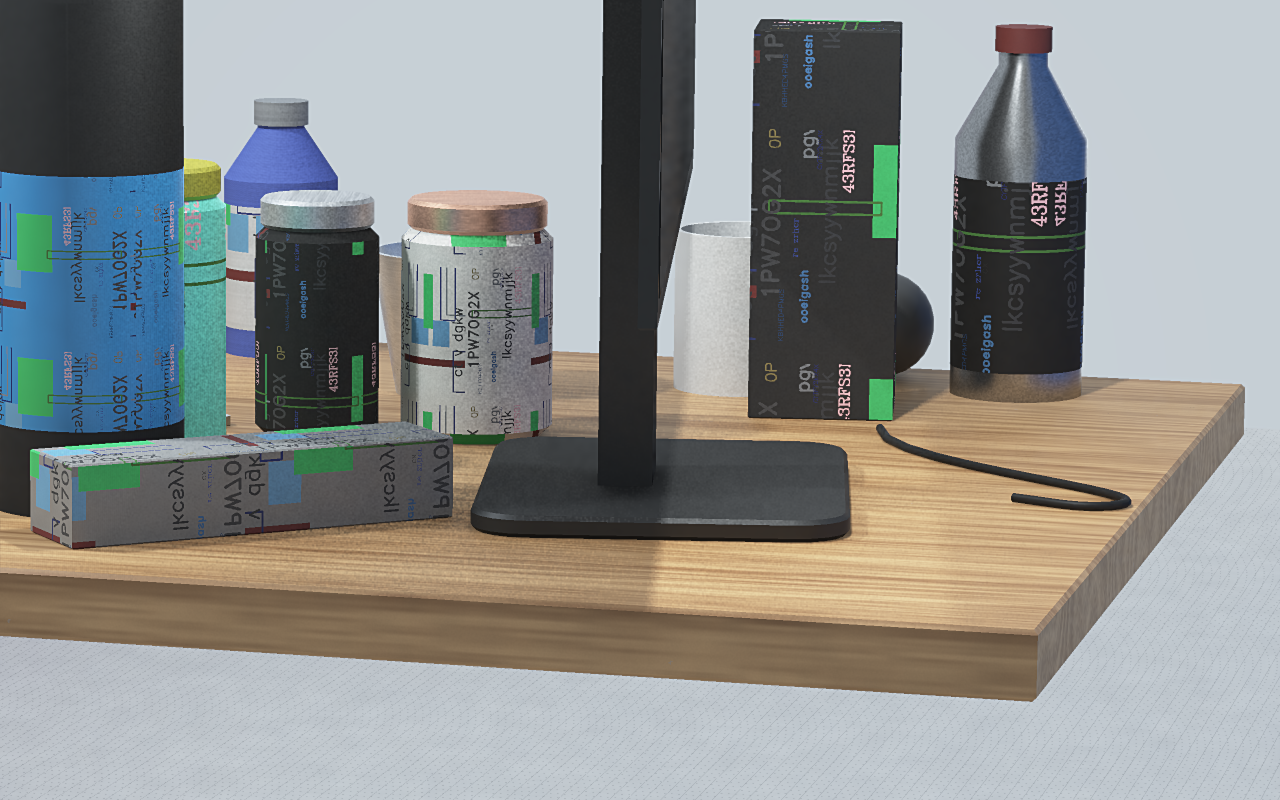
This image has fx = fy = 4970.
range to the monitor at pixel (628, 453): 228 cm.
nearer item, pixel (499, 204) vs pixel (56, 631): Pixel (56, 631).
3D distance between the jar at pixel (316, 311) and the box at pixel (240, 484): 25 cm.
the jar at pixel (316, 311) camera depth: 243 cm.
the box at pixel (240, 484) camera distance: 220 cm.
